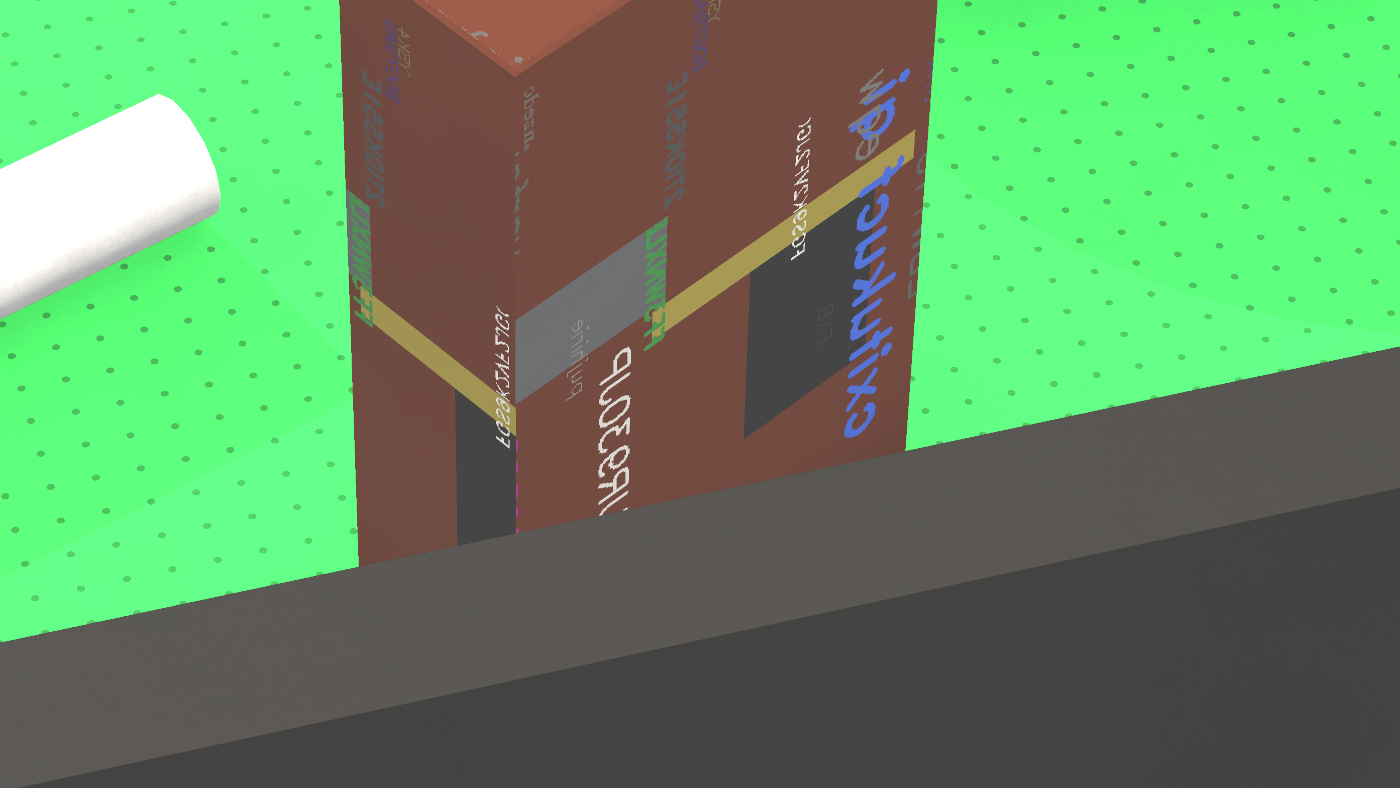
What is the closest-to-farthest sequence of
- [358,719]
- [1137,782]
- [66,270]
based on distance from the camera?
[358,719]
[1137,782]
[66,270]

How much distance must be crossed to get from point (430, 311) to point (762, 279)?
0.062 meters

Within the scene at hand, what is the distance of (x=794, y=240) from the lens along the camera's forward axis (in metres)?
0.958

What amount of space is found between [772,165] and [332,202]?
0.166m

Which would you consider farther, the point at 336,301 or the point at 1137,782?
the point at 336,301

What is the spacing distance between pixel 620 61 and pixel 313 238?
7.91 inches

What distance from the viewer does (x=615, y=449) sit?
954mm

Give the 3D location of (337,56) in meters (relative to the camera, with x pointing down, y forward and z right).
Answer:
(-0.065, 1.111, -0.069)

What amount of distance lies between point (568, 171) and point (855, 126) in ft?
0.243

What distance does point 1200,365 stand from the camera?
41.79 inches

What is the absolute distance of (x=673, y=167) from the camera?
91.7 cm

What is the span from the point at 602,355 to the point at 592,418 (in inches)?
0.54

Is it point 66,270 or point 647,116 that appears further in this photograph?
point 66,270

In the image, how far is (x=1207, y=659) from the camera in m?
0.656

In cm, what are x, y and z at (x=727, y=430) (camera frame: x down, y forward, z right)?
(0.6, 97.8, 0.5)

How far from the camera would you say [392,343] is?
37.12 inches

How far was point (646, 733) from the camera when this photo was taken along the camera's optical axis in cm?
63.5

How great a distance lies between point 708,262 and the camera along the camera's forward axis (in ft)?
3.090

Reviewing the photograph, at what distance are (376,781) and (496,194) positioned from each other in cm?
27.4

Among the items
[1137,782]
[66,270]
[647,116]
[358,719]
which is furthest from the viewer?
[66,270]

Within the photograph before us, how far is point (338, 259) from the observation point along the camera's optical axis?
1075 millimetres

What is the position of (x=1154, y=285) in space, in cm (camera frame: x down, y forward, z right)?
(-2.0, 107.5, 8.4)

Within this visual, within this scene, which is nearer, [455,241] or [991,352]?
[455,241]
